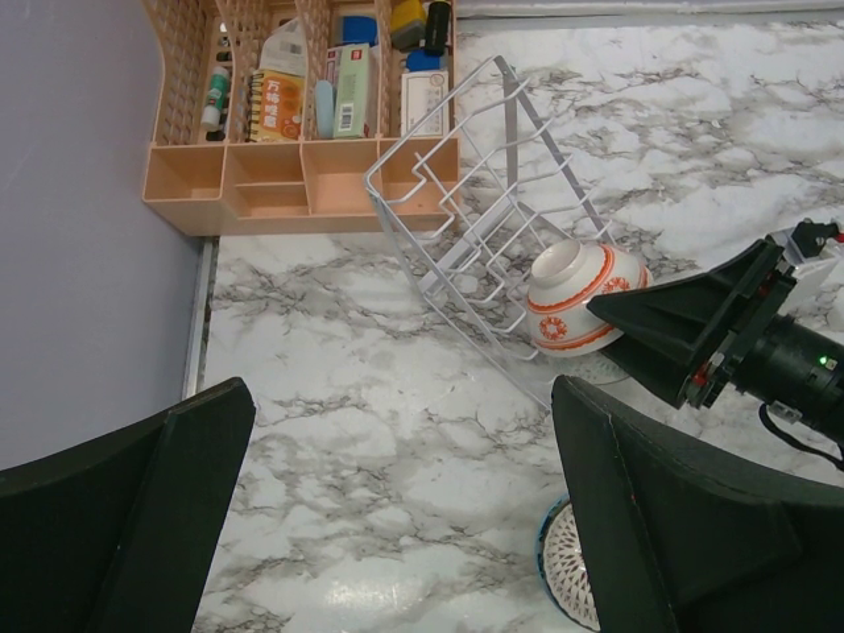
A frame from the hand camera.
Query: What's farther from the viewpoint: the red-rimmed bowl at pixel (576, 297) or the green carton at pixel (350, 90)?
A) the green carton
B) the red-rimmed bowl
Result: A) the green carton
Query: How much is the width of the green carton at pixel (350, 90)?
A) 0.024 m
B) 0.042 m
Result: B) 0.042 m
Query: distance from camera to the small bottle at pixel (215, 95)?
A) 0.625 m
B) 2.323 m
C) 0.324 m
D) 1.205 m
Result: A) 0.625 m
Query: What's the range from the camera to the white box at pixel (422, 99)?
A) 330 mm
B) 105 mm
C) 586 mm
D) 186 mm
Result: C) 586 mm
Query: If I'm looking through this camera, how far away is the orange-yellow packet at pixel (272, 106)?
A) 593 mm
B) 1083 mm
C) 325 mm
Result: A) 593 mm
